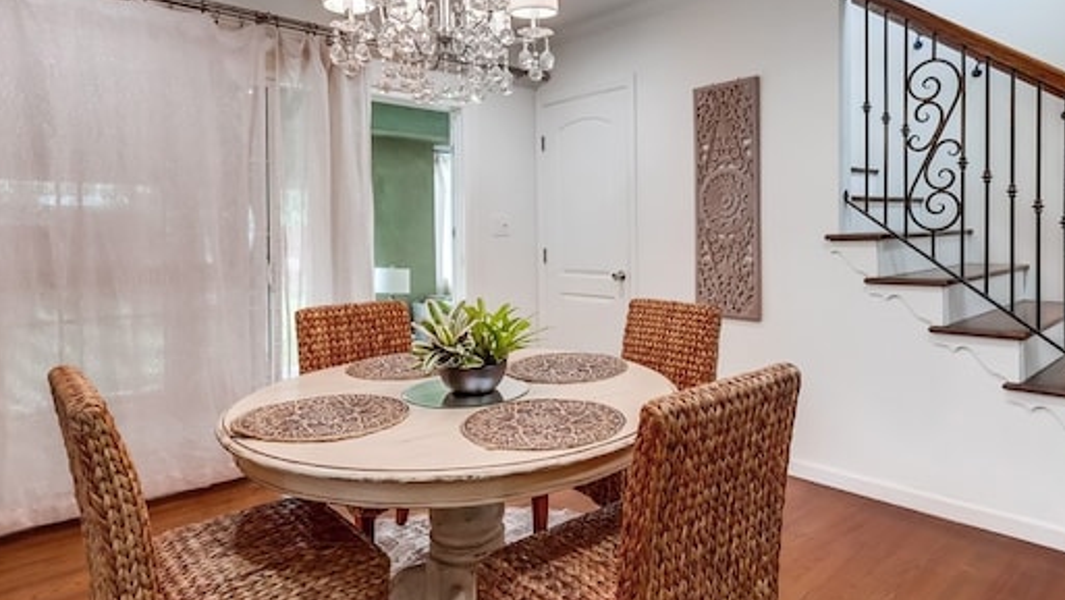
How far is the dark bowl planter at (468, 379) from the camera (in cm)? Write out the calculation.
Opposite edges: (438, 375), (506, 369)
True size ≈ 17.9 cm
Size in pixels = sqrt((506 - 438)^2 + (375 - 369)^2) = 68 px
Focal length ≈ 630 px
Depth = focal length * true size / size in pixels = 630 * 17.9 / 68 = 165.8 cm
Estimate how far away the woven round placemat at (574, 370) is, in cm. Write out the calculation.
Opposite edges: (507, 367), (626, 367)
True size ≈ 38.2 cm
Size in pixels = 626 - 507 = 119 px
Depth = focal length * true size / size in pixels = 630 * 38.2 / 119 = 202.2 cm
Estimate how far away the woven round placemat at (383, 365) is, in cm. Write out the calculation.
Opposite edges: (345, 371), (423, 365)
True size ≈ 24.9 cm
Size in pixels = sqrt((423 - 345)^2 + (371 - 365)^2) = 78 px
Depth = focal length * true size / size in pixels = 630 * 24.9 / 78 = 201.1 cm
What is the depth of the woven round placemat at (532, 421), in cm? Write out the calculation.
Opposite edges: (461, 424), (624, 424)
True size ≈ 37.4 cm
Size in pixels = 624 - 461 = 163 px
Depth = focal length * true size / size in pixels = 630 * 37.4 / 163 = 144.6 cm
